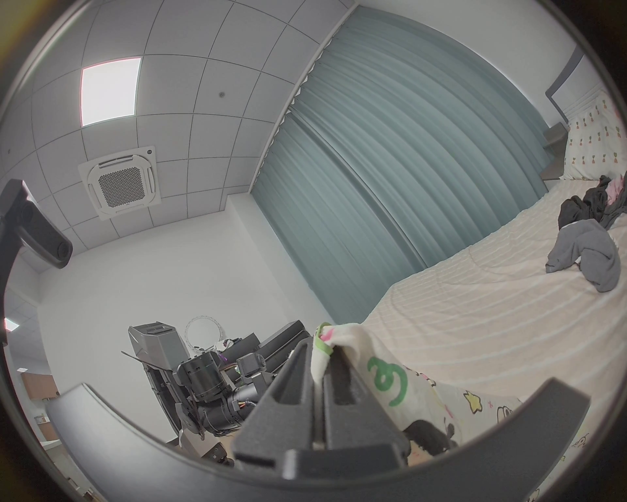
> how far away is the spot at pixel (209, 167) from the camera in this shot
Roughly 199.5 centimeters.
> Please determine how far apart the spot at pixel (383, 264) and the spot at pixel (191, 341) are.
Roughly 252.6 centimeters.
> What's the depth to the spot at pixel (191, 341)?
Roughly 172.5 centimeters.
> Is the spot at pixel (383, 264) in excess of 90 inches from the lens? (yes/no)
No.
